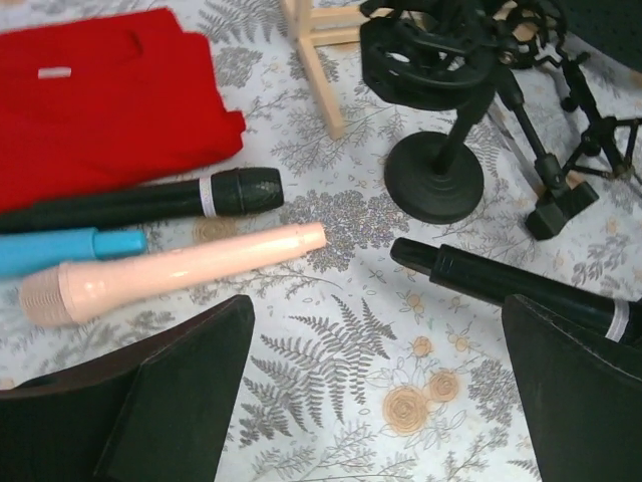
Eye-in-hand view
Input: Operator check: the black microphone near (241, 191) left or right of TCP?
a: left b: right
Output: a
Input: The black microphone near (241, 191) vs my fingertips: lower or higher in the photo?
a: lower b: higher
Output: b
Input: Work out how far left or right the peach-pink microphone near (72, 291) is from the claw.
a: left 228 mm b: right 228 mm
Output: a
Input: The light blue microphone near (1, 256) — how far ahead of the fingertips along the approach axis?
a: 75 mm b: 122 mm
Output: b
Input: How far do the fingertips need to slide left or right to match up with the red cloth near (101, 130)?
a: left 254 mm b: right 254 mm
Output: a
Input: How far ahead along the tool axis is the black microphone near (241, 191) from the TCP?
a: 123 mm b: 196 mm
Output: b
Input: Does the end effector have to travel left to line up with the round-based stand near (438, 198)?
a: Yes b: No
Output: b
